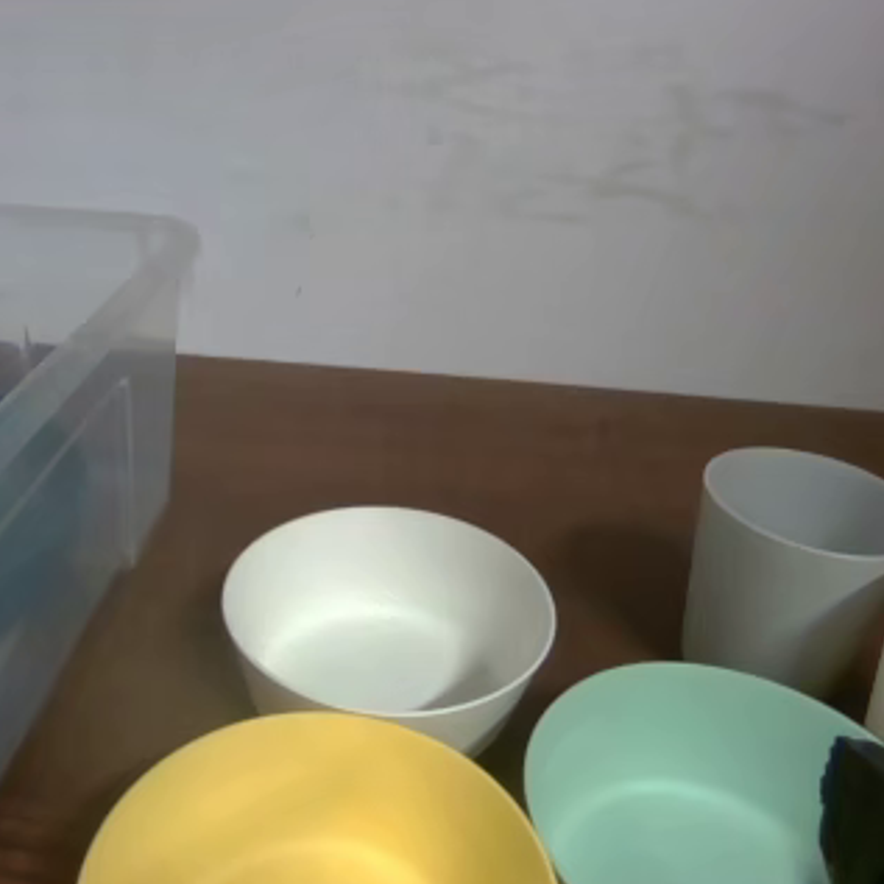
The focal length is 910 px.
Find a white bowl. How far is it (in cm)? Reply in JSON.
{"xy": [389, 609], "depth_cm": 38.0}
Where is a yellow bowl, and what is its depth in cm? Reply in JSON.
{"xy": [313, 846], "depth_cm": 27.9}
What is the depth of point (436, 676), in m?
0.355
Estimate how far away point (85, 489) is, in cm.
34.5
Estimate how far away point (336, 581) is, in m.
0.375
